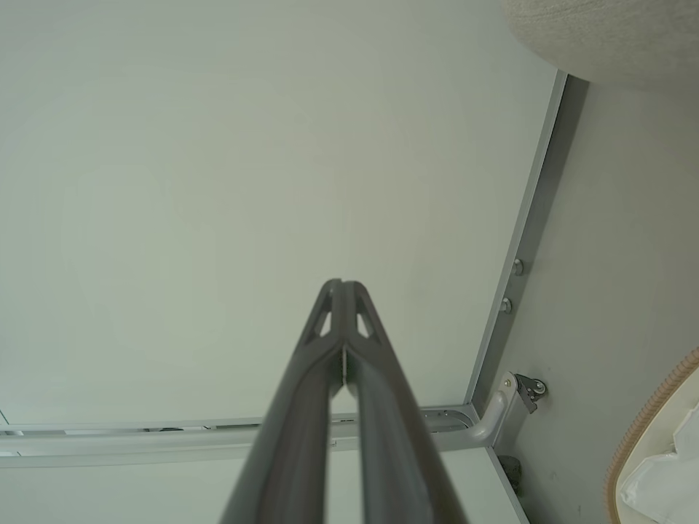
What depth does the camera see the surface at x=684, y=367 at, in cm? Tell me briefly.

The camera sees the surface at x=684, y=367 at a depth of 33.3 cm.

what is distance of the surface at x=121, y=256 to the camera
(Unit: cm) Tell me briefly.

Seen from the camera, the surface at x=121, y=256 lies at a depth of 63.0 cm.

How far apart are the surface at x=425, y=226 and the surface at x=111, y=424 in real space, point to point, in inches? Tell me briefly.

The distance separating the surface at x=425, y=226 and the surface at x=111, y=424 is roughly 34.2 in.

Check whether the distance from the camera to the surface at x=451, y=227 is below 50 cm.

No.

